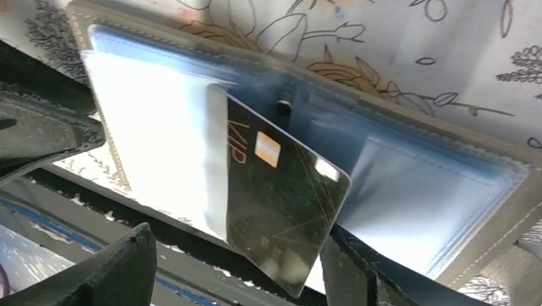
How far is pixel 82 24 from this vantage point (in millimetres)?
147

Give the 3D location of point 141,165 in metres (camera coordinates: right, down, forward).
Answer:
(-0.058, 0.005, 0.186)

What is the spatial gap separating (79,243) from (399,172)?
0.273 m

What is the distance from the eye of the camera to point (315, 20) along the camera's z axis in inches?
4.53

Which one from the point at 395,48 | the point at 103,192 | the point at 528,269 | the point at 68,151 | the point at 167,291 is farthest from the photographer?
the point at 167,291

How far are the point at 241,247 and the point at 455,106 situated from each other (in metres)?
0.105

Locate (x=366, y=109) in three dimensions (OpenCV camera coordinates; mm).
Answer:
(27, -12, 122)

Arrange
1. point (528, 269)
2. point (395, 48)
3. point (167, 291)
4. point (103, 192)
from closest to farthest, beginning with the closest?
point (395, 48), point (528, 269), point (103, 192), point (167, 291)

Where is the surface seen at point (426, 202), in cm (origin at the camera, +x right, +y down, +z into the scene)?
(4.7, 1.5, 13.1)

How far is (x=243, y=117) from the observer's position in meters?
0.130

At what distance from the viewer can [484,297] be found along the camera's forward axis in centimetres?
16.1

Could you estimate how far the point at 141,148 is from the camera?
17.5cm

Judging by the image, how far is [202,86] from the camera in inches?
5.31

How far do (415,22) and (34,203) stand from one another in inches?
11.98

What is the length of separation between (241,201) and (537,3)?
0.349ft

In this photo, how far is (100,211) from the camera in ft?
0.873

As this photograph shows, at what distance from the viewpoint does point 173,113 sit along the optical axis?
0.492 feet

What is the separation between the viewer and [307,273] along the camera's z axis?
157 mm

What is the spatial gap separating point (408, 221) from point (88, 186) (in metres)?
0.201

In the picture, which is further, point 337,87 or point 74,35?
point 74,35

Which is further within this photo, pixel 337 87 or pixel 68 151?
pixel 68 151
